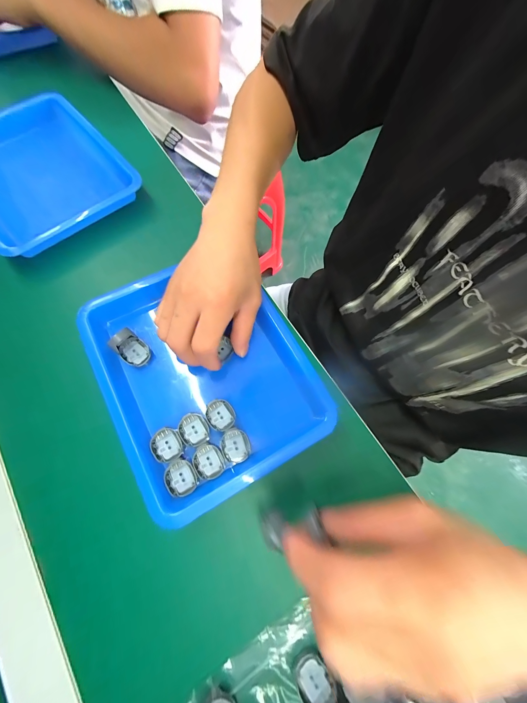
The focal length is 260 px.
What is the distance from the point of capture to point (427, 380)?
0.886 feet

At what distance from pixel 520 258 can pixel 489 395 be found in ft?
0.362

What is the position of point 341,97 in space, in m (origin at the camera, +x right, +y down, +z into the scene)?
(0.072, -0.238, 0.243)

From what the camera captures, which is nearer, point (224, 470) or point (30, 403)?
point (224, 470)

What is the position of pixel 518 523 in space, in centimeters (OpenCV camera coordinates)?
(88.6, 60.1, 95.9)

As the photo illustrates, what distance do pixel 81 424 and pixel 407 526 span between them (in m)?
0.393

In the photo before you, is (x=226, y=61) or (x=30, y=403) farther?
(x=226, y=61)

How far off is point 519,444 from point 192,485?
0.284m

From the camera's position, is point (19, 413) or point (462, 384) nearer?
point (462, 384)

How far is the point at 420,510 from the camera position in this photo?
15.2cm

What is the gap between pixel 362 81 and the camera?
231 millimetres

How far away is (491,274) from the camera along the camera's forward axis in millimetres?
200

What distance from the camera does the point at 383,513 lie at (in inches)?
6.22

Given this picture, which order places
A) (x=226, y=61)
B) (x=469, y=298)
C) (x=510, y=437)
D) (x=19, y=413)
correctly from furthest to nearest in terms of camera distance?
1. (x=226, y=61)
2. (x=19, y=413)
3. (x=510, y=437)
4. (x=469, y=298)

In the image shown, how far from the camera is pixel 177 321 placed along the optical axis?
7.93 inches

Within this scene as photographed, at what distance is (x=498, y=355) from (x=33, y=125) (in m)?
0.595

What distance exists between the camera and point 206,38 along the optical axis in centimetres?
33.8

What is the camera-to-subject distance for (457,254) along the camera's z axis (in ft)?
0.715

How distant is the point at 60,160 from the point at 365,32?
38.5 cm

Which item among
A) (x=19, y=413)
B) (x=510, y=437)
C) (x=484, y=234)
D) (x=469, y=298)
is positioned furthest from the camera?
(x=19, y=413)

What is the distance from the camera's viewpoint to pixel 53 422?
0.335 m

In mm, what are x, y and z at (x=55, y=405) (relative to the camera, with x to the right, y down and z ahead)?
(-284, 72, 339)

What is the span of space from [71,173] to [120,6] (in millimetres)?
431
